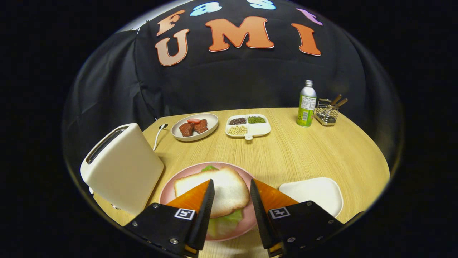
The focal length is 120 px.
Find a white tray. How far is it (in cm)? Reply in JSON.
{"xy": [256, 129], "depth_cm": 42.7}
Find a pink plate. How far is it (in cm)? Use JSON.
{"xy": [164, 196], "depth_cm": 17.6}
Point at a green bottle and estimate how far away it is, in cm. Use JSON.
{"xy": [307, 99], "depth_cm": 34.5}
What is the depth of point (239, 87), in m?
0.66
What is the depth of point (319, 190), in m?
0.16
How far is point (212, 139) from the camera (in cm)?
42.0
